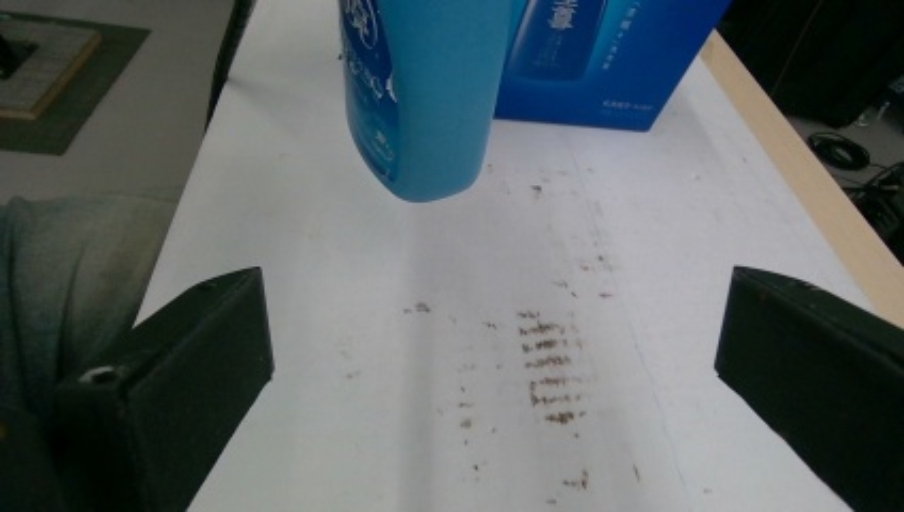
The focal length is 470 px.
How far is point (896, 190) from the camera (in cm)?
125.2
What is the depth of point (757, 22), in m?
1.37
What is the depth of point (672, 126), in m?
0.45
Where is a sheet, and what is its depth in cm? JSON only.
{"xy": [320, 265], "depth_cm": 29.8}
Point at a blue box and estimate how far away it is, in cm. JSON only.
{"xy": [608, 65], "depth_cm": 37.6}
